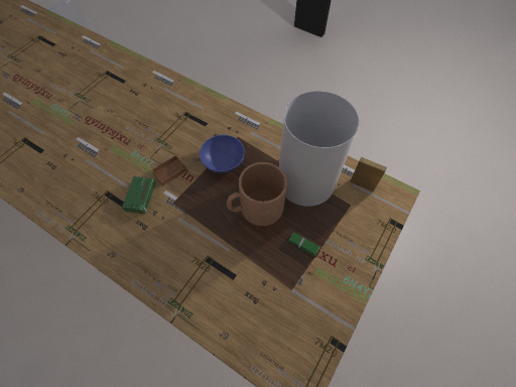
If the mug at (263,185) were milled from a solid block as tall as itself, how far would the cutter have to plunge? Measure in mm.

101

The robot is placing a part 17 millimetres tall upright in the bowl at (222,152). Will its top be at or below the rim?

yes

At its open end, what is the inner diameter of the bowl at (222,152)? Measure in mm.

99

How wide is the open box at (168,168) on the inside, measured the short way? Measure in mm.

41

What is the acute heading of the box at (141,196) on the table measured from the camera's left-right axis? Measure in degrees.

82

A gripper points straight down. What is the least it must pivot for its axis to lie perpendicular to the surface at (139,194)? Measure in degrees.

0

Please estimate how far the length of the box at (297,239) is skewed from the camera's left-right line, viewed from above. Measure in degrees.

32

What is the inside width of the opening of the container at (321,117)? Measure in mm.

129

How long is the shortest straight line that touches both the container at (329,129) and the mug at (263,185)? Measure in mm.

9

